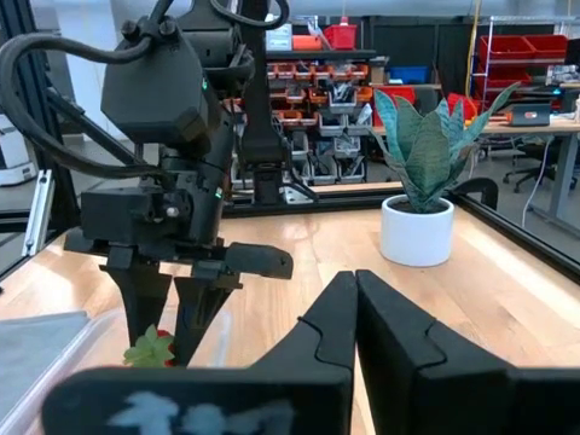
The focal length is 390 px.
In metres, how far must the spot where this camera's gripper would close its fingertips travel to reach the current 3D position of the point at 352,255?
0.431

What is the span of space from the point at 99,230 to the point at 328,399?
270 mm

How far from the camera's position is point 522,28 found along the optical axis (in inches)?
147.84

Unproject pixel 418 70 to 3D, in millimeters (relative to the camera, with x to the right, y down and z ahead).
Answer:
(1146, -1306, 3401)

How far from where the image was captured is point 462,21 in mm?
3453

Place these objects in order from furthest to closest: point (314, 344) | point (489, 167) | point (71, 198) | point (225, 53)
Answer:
point (489, 167)
point (71, 198)
point (225, 53)
point (314, 344)

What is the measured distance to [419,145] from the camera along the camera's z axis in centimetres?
43.8

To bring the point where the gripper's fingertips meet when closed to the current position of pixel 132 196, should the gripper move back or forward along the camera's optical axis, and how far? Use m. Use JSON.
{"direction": "forward", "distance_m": 0.146}

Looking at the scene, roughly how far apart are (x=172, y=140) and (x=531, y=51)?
414.8 centimetres

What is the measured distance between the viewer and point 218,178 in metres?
0.301

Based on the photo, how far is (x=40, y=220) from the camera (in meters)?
0.621

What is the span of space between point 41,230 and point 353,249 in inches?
18.69

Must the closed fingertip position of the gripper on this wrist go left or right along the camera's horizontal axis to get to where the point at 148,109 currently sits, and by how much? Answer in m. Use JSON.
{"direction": "left", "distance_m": 0.101}

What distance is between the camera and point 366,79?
7.051 feet

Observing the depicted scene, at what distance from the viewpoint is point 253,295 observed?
450 millimetres

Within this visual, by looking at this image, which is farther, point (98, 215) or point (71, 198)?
point (71, 198)

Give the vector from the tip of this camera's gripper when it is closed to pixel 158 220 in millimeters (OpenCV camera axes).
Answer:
(-104, -17, 156)

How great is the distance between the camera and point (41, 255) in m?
0.585

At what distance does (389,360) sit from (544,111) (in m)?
2.726

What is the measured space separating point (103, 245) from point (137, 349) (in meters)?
0.086

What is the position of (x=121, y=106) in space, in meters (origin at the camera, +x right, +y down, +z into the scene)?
(-0.100, -0.066, 0.238)

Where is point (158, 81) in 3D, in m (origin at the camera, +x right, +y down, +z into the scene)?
(-0.079, -0.082, 0.240)

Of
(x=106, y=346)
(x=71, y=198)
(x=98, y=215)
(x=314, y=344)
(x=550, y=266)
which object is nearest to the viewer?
(x=314, y=344)

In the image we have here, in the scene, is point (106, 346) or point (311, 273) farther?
point (311, 273)

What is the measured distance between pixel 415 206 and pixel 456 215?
0.616ft

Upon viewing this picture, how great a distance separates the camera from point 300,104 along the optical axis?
2.182 m

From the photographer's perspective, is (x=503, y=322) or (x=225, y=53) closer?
(x=225, y=53)
